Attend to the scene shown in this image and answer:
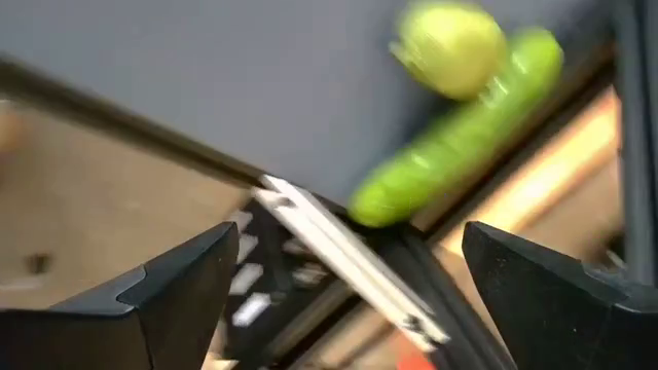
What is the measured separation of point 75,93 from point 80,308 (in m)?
0.15

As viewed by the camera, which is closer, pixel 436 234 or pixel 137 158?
pixel 137 158

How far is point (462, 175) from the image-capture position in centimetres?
25.4

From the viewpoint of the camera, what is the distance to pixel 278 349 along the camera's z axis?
39.9cm

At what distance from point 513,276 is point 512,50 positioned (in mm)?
176

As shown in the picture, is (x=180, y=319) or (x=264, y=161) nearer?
(x=180, y=319)

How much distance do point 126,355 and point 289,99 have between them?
17.0cm

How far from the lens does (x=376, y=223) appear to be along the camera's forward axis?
271mm

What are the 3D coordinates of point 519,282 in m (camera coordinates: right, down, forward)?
(0.047, 0.023, 0.081)

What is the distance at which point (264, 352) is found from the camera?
395 millimetres

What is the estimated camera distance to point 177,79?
17.7 centimetres

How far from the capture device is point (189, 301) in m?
0.08

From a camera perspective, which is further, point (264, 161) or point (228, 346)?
point (228, 346)

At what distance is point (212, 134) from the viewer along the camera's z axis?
204mm

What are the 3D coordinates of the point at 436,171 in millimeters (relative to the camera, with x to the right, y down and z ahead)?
(77, -11, 237)

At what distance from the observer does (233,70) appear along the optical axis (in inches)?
7.21

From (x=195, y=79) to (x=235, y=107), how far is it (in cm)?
2.7

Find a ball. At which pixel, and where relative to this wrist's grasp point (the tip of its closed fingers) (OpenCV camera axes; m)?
(451, 47), offset (0.054, -0.091, 0.064)
